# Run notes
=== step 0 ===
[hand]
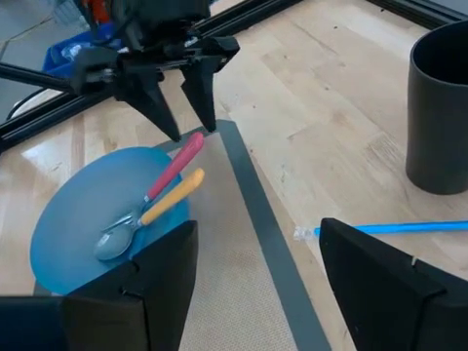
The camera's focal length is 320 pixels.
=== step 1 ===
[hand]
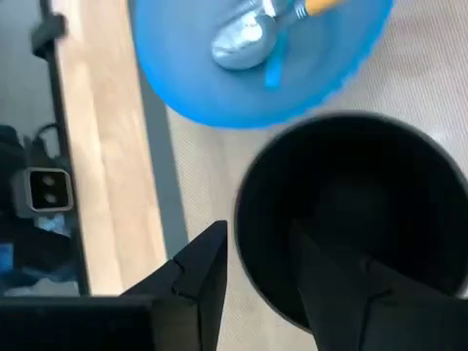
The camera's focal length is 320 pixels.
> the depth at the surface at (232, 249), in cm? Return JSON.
{"estimate_cm": 26.2}
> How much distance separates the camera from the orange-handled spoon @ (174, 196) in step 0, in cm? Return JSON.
{"estimate_cm": 28.4}
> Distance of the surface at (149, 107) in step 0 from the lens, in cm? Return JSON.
{"estimate_cm": 30.5}
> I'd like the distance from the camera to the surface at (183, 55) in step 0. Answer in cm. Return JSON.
{"estimate_cm": 33.0}
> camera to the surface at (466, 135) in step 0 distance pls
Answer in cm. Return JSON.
{"estimate_cm": 22.7}
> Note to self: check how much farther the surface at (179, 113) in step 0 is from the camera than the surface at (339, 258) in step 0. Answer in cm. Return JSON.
{"estimate_cm": 40.9}
